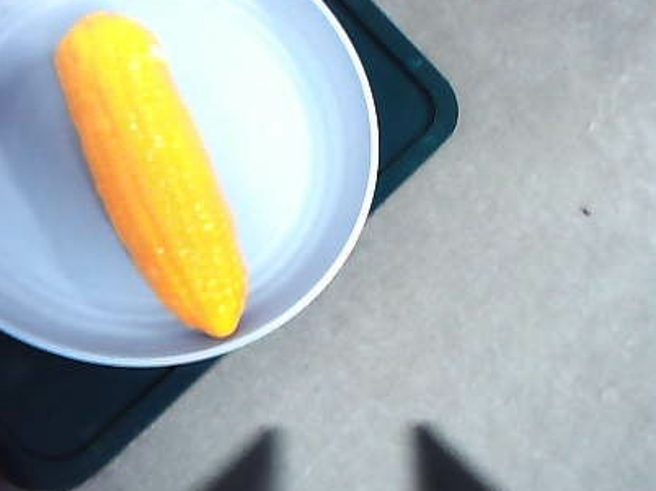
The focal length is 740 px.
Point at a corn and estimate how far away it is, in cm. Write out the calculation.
Location: (155, 176)
Endpoints: (89, 15), (218, 336)
Apparent size = √((218 − 89)² + (336 − 15)²) = 346 px
Physical size ≈ 13.8 cm
Distance from the camera = focal length × physical size ÷ apparent size = 740 × 13.8 ÷ 346 = 29.5 cm
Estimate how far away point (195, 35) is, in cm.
35.2
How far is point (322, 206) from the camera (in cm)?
34.1
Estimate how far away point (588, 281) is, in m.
0.379
